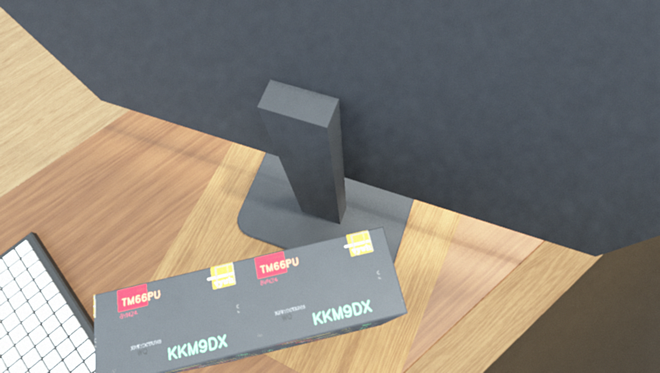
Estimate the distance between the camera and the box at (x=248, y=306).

25.1 centimeters

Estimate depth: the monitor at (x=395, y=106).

28.6 centimeters

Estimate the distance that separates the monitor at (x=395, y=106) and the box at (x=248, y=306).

16.5 centimeters

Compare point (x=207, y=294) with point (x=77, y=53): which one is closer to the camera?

point (x=207, y=294)

